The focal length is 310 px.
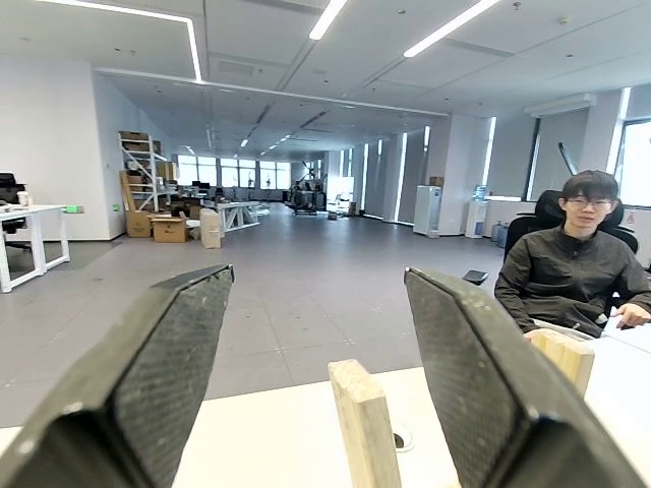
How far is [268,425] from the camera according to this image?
0.436m

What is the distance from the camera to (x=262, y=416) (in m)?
0.451

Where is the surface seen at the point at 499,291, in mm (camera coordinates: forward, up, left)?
(1395, -140, -792)

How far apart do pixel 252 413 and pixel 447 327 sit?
460mm

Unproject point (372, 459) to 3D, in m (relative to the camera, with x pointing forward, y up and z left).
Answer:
(0.151, -0.097, -0.023)

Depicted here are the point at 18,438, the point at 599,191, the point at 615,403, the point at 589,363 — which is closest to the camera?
the point at 18,438

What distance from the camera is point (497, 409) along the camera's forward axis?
0.175 feet

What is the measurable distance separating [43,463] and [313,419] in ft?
1.508

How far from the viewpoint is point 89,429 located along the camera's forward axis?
0.047 meters

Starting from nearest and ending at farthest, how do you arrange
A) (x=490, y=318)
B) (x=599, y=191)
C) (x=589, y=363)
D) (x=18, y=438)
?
(x=18, y=438) < (x=490, y=318) < (x=589, y=363) < (x=599, y=191)

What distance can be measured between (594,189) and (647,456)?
107.4 centimetres

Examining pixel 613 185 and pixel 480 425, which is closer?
pixel 480 425

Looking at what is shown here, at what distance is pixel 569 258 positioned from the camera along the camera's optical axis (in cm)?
125.3

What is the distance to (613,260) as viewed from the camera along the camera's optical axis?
1209 mm

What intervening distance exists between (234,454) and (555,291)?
4.515 ft

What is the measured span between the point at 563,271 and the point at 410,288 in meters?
1.477

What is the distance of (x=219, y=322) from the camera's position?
0.090 meters

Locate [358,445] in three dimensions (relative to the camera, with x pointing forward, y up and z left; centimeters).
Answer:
(15.4, -9.3, -1.7)

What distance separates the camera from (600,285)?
1.207 m

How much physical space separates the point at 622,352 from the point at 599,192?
0.732 m

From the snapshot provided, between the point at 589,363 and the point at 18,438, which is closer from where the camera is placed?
the point at 18,438

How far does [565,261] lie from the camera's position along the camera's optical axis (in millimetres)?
1253

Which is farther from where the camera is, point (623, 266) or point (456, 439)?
point (623, 266)
